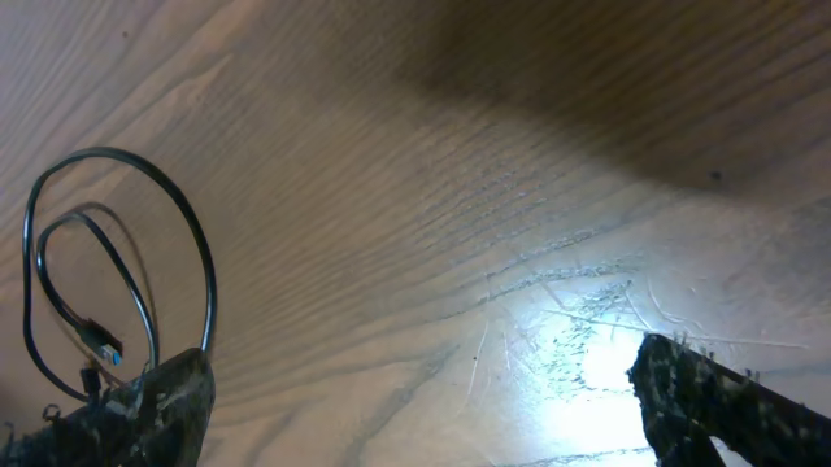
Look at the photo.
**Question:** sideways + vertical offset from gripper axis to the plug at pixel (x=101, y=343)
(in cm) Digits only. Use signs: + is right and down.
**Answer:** [-23.3, 13.4]

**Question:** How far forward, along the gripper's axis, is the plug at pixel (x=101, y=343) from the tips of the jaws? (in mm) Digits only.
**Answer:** 176

